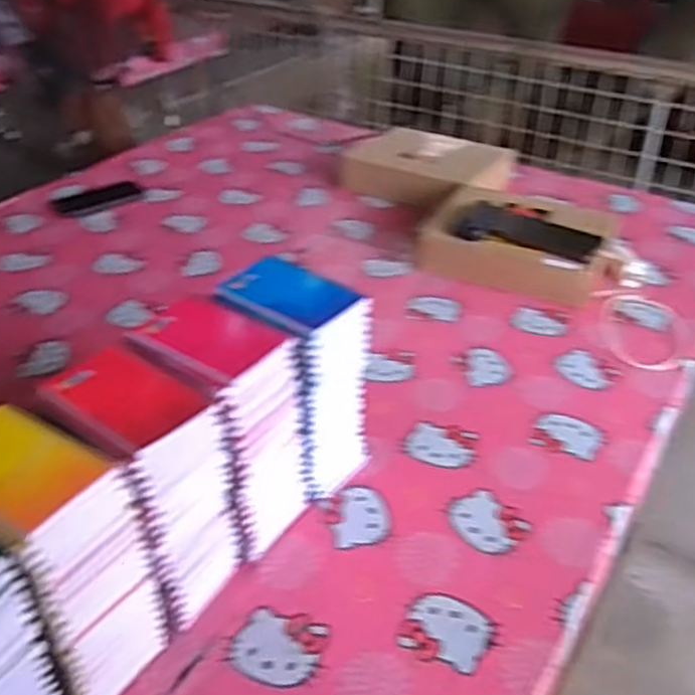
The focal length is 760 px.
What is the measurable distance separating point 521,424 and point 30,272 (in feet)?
2.802

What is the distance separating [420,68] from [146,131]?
1.129 m

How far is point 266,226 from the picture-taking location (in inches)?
57.74

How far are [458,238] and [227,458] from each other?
0.675 m

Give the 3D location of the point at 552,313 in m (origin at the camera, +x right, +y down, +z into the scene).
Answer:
(0.311, -0.052, 1.150)

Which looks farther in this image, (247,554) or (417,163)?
(417,163)

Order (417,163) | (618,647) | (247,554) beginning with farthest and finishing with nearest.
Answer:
1. (618,647)
2. (417,163)
3. (247,554)

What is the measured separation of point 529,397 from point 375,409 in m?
0.206

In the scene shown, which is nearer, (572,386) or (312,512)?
(312,512)

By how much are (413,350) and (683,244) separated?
646 millimetres

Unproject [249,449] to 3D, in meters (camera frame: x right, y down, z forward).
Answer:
(-0.089, 0.093, 0.697)

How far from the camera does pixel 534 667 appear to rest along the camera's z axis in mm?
674

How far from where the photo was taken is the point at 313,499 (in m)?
0.830

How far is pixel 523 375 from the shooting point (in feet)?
3.386

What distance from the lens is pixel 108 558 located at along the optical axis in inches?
22.79

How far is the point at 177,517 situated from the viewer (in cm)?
63.4

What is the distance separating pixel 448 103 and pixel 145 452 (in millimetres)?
1445

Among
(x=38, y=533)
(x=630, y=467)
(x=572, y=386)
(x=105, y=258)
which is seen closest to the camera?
(x=38, y=533)

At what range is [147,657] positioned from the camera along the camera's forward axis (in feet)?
2.195

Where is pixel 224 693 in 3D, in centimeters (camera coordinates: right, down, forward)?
(-10.6, 29.8, 65.5)

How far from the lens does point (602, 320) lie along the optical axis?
1122 millimetres

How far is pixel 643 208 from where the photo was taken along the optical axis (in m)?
1.515

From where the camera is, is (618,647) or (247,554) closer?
(247,554)
